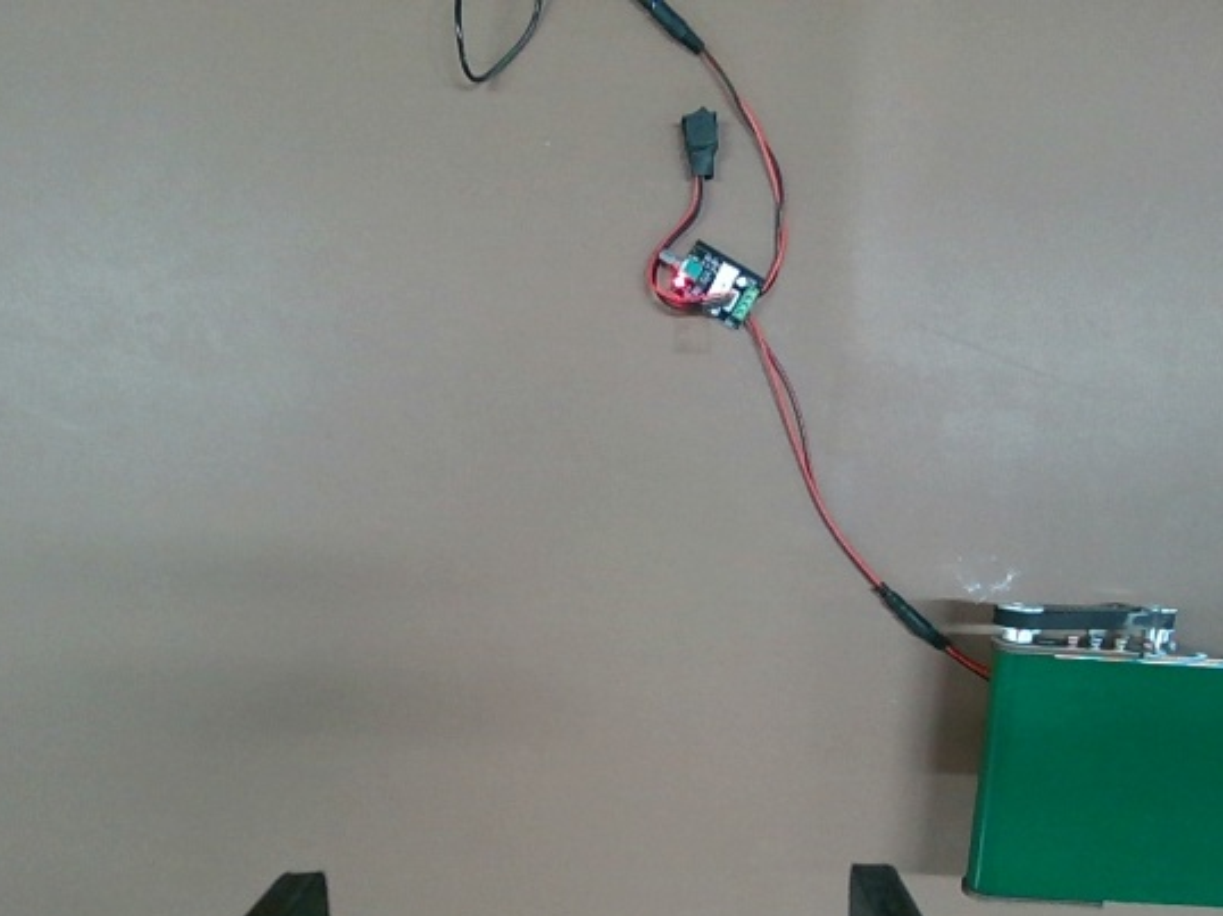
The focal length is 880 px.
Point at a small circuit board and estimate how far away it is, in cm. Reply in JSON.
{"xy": [705, 273], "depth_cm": 53.4}
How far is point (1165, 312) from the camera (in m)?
0.549
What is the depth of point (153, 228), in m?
0.534
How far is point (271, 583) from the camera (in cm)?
56.2
